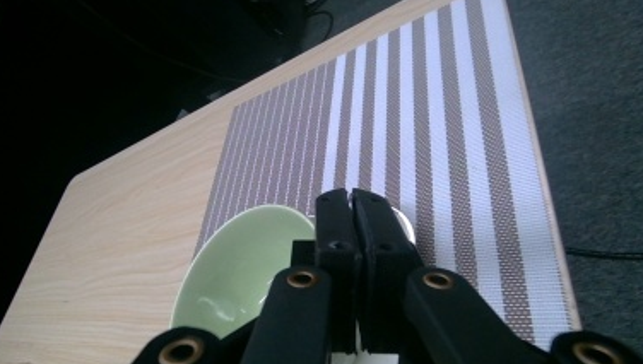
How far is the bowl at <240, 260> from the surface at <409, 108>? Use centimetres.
16.7 centimetres.
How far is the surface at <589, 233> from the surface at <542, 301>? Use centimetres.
72.4 centimetres.
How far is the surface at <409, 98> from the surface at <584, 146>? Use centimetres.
74.8 centimetres.
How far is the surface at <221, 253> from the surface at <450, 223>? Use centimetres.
14.6 centimetres.
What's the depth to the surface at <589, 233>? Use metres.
0.757 metres.
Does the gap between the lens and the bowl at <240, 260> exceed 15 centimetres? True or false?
True.
